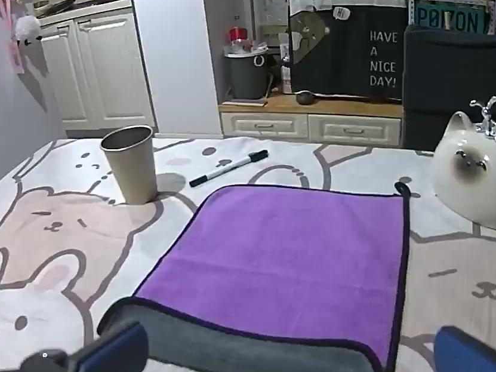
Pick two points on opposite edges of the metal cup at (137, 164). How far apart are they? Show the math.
Physical span: about 6.7 cm
Edge pixels: (110, 167), (155, 163)
Span in the image = sqrt((155 - 110)^2 + (167 - 163)^2) = 45 px
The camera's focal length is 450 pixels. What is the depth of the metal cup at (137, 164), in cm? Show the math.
Depth = focal length * physical span / span in the image = 450 * 6.7 / 45 = 67.0 cm
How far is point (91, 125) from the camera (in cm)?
269.2
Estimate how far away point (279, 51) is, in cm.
239.9
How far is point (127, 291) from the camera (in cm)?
49.9
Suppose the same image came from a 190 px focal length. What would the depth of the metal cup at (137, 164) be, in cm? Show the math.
Depth = focal length * physical span / span in the image = 190 * 6.7 / 45 = 28.3 cm
